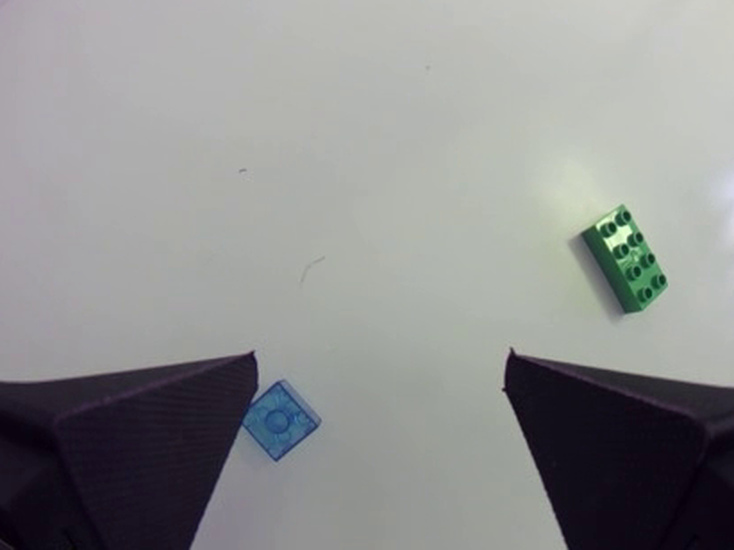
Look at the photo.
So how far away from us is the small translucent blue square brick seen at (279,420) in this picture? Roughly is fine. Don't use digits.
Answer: Nineteen centimetres.
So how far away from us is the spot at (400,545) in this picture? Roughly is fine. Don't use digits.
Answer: Twenty centimetres.
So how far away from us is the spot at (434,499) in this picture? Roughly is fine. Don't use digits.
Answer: Twenty-one centimetres.
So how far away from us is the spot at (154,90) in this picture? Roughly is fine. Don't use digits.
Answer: Twenty-five centimetres.
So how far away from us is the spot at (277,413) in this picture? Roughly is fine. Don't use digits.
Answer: Twenty centimetres.
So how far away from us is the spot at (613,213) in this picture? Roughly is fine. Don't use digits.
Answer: Twenty-two centimetres.
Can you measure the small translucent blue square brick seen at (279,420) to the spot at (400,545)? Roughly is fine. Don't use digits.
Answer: Eleven centimetres.
